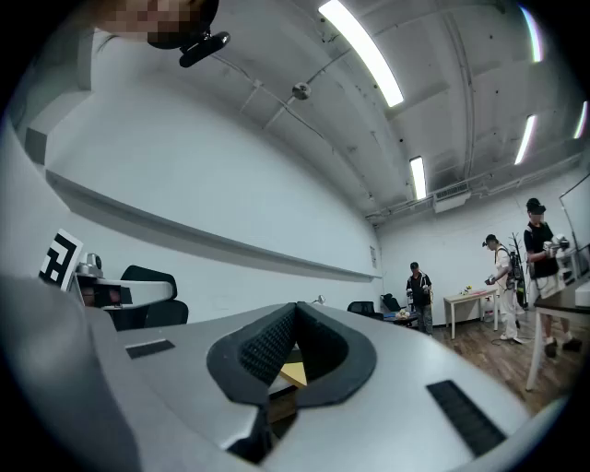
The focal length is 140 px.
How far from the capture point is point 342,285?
216.7 centimetres

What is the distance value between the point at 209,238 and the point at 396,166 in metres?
3.159

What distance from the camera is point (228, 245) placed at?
3.588ft

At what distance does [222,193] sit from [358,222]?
2818mm

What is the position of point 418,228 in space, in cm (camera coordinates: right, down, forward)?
(335.9, -19.9, 312.6)

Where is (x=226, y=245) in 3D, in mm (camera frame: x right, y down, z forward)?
(-587, 86, 1081)

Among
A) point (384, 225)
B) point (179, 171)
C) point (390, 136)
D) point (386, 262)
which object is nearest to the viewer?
point (179, 171)

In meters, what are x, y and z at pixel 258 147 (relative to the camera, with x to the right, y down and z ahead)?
(-0.452, -1.035, 1.443)

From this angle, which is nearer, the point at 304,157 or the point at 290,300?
the point at 290,300

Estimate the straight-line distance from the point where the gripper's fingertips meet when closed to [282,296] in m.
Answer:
1.365

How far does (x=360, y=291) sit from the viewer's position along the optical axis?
261.8 centimetres

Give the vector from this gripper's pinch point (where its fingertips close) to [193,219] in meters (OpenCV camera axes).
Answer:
(-0.707, -0.159, 0.718)

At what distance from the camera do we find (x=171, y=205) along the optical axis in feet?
2.423

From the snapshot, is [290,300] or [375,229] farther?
[375,229]

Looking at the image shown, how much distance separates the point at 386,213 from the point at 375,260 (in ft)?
4.175

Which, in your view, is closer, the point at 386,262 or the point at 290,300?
the point at 290,300

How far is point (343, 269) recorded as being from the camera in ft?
6.712

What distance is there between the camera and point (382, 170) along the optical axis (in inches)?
93.92

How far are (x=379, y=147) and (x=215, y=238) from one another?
8.968 ft

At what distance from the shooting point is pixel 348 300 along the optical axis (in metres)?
2.219

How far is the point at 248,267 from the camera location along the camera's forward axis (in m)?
1.173

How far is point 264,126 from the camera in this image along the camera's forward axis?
1555 mm

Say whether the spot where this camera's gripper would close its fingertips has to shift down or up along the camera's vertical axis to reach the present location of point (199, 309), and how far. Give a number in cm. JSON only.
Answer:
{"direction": "down", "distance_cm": 47.7}

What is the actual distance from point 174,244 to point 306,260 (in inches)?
47.68

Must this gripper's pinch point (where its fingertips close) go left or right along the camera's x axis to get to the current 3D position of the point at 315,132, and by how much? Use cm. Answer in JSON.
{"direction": "right", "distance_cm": 24.8}

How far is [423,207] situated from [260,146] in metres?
4.275

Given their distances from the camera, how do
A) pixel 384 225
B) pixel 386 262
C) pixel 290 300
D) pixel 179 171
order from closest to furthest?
1. pixel 179 171
2. pixel 290 300
3. pixel 386 262
4. pixel 384 225
